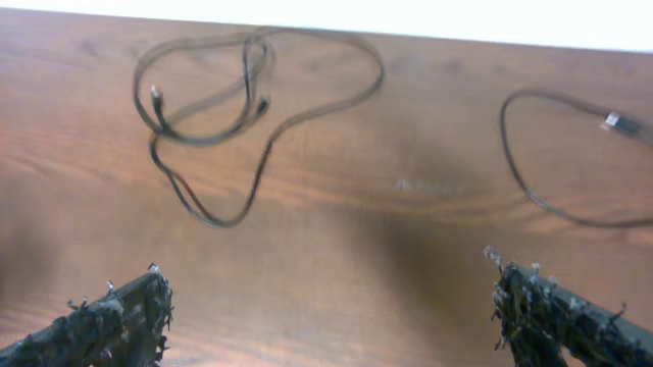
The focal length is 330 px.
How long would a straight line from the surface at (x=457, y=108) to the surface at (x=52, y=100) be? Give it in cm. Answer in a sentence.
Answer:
The straight-line distance between the surface at (x=457, y=108) and the surface at (x=52, y=100) is 61.5 centimetres.
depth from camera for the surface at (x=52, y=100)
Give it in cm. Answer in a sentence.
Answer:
The surface at (x=52, y=100) lies at roughly 50.5 centimetres from the camera.
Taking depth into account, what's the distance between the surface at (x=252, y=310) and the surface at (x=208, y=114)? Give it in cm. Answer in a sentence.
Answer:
The Euclidean distance from the surface at (x=252, y=310) to the surface at (x=208, y=114) measures 28.8 centimetres.
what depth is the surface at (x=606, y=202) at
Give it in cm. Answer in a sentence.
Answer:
The distance between the lens and the surface at (x=606, y=202) is 40.8 centimetres.
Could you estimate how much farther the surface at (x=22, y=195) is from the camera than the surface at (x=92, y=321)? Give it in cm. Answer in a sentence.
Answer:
The surface at (x=22, y=195) is more remote from the camera than the surface at (x=92, y=321) by 35.5 centimetres.
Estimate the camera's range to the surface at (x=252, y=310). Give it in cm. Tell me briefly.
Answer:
The surface at (x=252, y=310) is at a depth of 35.1 centimetres.
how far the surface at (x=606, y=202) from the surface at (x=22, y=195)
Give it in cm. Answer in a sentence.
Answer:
A straight line from the surface at (x=606, y=202) to the surface at (x=22, y=195) would be 74.0 centimetres long.
